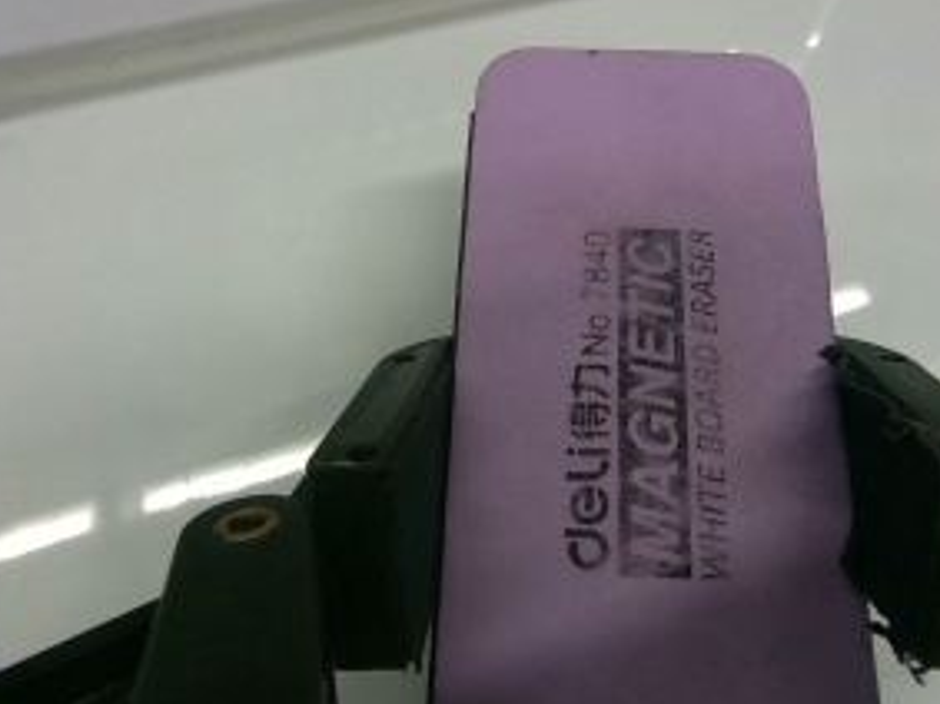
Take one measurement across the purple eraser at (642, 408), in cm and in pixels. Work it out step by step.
Actual size ≈ 4.5 cm
Edge pixels: (456, 408), (835, 408)
Size in the image = 835 - 456 = 379 px
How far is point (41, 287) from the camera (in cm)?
14.0
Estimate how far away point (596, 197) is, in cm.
9.4
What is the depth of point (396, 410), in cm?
7.4
